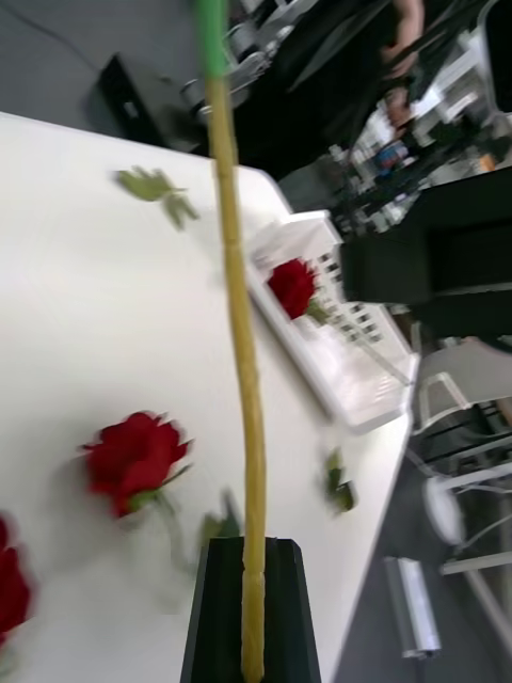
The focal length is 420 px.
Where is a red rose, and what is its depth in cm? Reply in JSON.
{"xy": [293, 285], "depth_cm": 67.9}
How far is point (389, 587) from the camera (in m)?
2.051
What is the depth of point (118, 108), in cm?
209.9
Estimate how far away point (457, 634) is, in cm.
231.3
